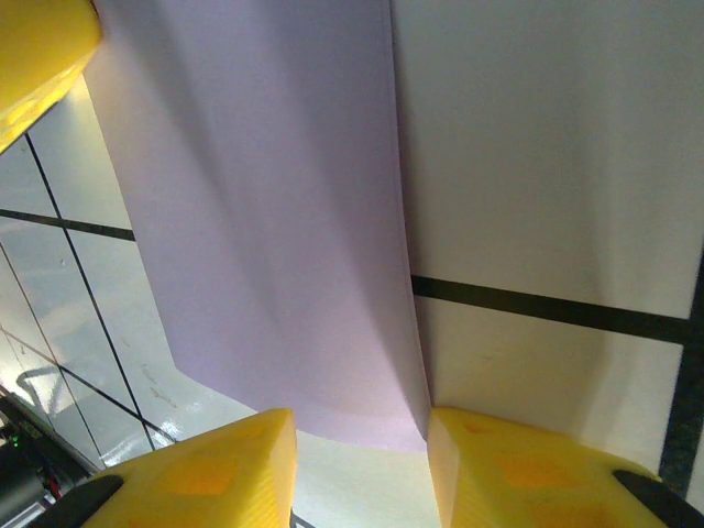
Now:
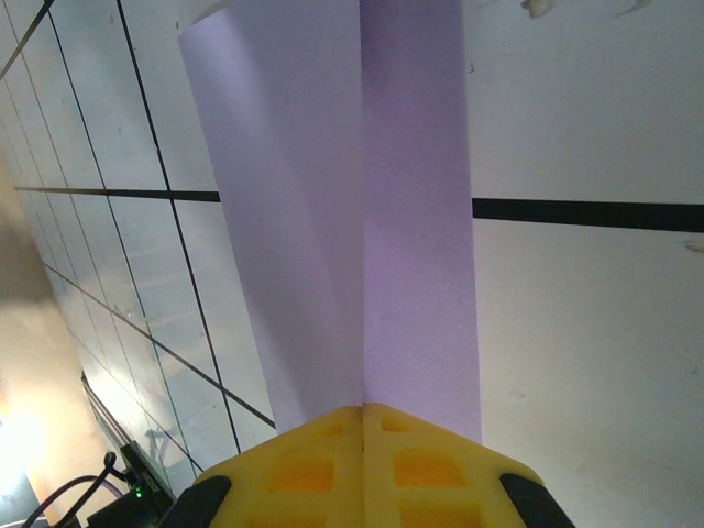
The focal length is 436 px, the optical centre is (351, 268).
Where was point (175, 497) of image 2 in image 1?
[61, 438]
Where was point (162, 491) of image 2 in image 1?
[44, 435]
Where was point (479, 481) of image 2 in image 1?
on the gripper
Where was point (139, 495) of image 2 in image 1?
[16, 445]
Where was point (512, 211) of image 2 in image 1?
moved
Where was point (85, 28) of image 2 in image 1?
out of view
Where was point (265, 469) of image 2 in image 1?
on the gripper
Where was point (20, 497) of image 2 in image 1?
out of view
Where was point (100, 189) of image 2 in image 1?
out of view
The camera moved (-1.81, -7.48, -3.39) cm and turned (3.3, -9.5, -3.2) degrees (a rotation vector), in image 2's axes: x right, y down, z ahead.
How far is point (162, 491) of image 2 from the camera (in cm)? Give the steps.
Match in image 1: (44, 435)
Lens distortion: small
With the camera's turn undone = (44, 435) rotated by (-3.3, 9.5, 3.2) degrees = (128, 432)
Shift in y = 432 - 491 = -59 px
Pixels from centre = 432 - 268 = 164 px
Depth = (focal length * move down - pixels from centre * move ahead) / shift = (436 * (-7.48) - 164 * (-3.39)) / (-59) = (-3261.28 - (-555.96)) / (-59) = -2705.32 / (-59) = 45.9 cm
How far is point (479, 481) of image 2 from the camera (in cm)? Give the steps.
Match in image 1: it moves with the camera, so can't triangulate
Depth by eye ~ 6.1 cm
